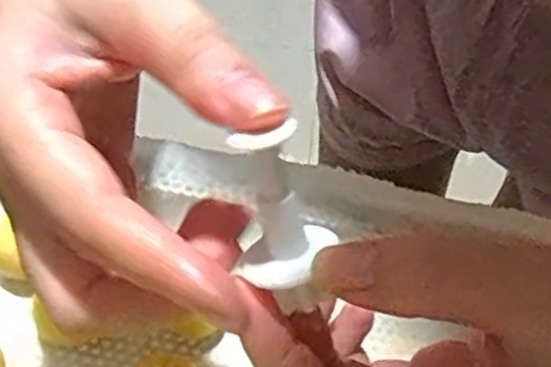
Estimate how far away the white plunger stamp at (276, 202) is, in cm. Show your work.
Edges: (289, 116), (306, 290)
Real size ~ 4.2 cm
Size in pixels = sqrt((306 - 289)**2 + (290 - 116)**2) = 175 px
Focal length ~ 730 px
Distance = focal length * real size / size in pixels = 730 * 4.2 / 175 = 17.5 cm
